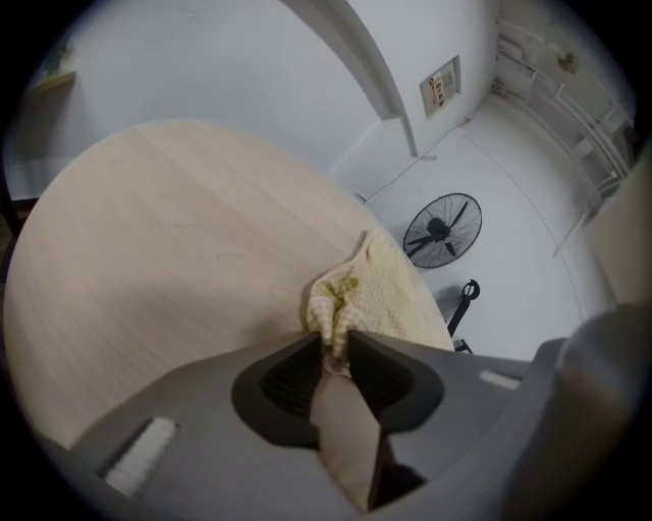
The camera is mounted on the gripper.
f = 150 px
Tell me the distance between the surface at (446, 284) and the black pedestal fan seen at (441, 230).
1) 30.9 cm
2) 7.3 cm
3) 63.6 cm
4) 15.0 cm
3)
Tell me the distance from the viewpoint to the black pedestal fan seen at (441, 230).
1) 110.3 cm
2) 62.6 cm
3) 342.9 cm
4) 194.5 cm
1)
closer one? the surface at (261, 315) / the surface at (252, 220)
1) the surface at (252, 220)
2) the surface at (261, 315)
2)
